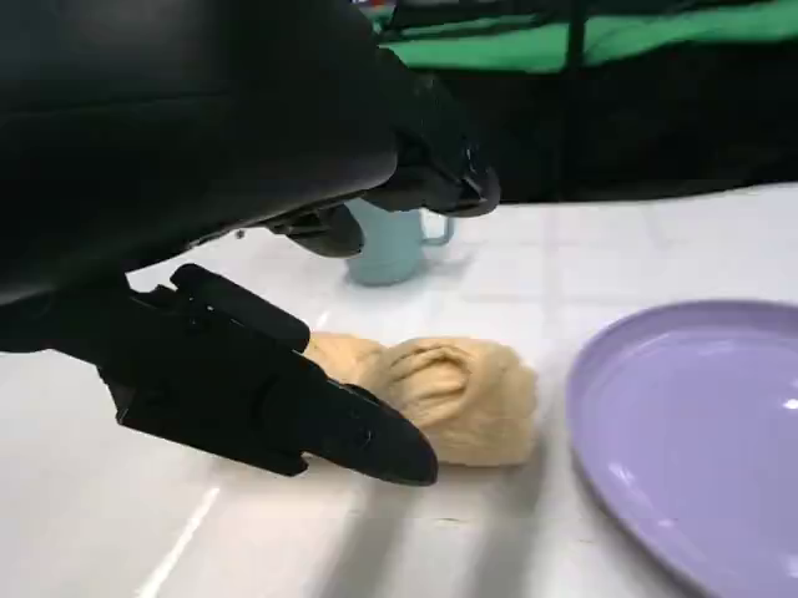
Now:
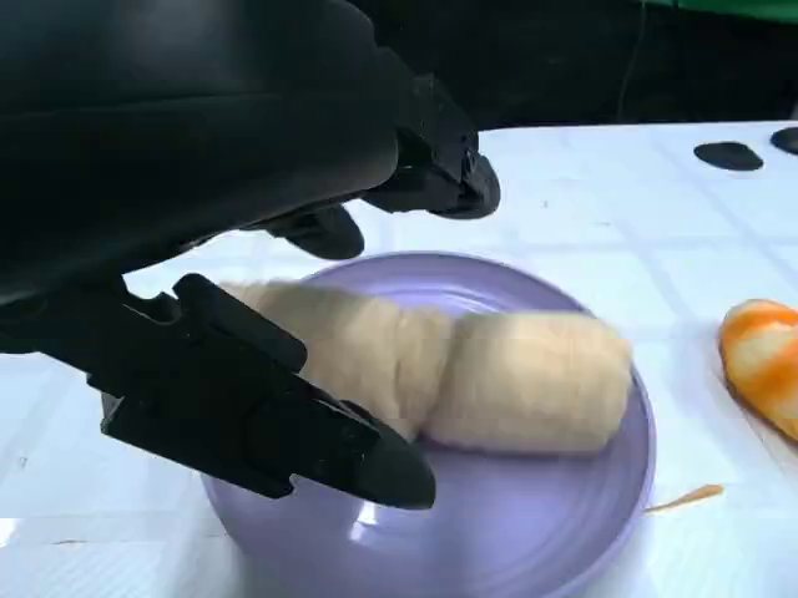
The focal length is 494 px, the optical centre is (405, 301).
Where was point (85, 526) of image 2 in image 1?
[465, 511]
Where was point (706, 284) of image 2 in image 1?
out of view
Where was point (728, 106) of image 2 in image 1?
out of view
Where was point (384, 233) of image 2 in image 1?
[681, 281]
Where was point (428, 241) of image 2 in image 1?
[734, 291]
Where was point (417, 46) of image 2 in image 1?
[660, 104]
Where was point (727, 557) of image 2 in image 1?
out of view
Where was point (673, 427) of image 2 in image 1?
out of view
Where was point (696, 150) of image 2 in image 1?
out of view
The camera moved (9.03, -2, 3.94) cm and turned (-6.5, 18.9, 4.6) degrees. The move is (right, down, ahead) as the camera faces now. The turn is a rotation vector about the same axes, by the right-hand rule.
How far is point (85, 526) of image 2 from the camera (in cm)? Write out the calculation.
Match in image 1: (465, 511)
Lens distortion: small
Without the rotation = (465, 511) rotated by (6.5, -18.9, -4.6) degrees = (315, 450)
Disparity in x = 315 - 85 = 230 px
Pixels from centre = 315 - 405 = -90 px
Depth = (focal length × move right - pixels from centre × move ahead) / disparity = (494 × 9.03 - (-90) × 3.94) / 230 = (4460.82 - (-354.6)) / 230 = 4815.42 / 230 = 20.9 cm
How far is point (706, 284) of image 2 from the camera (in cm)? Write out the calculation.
Match in image 1: out of view, so can't triangulate
Estimated depth ≈ 31.9 cm
